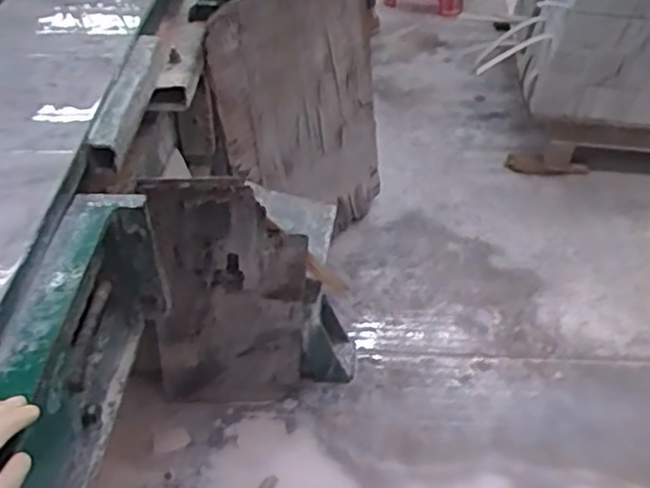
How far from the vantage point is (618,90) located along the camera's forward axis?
1.854 metres

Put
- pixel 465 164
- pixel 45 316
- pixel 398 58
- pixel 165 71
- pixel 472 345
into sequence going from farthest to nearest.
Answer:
pixel 398 58, pixel 465 164, pixel 472 345, pixel 165 71, pixel 45 316

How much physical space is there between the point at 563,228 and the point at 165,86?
125.5 centimetres

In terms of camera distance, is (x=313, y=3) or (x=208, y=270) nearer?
(x=208, y=270)

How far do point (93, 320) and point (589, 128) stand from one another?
5.166 feet

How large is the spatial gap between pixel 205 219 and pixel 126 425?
53.9 centimetres

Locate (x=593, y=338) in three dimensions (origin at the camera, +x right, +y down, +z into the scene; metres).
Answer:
(0.665, 0.234, 1.650)

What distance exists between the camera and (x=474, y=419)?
1506 millimetres

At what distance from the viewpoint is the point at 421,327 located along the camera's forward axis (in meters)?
1.718

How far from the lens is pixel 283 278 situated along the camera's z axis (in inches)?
49.88

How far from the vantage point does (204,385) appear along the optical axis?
144.8 cm

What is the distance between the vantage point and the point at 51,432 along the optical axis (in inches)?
29.27

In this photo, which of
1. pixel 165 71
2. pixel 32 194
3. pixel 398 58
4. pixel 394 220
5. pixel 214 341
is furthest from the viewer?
pixel 398 58

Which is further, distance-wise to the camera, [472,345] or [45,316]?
[472,345]

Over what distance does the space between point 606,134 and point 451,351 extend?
0.852 meters

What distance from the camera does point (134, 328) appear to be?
1022 millimetres

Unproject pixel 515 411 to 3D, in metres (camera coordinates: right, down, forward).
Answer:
(0.435, 0.383, 1.516)

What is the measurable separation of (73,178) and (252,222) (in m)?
0.359

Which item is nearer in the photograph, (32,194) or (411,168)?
(32,194)

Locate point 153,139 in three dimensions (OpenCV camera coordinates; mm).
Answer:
(-332, -202, 1286)

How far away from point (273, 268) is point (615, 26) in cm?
117.5

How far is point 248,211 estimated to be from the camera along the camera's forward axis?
116.0 cm

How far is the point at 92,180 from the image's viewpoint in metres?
0.994
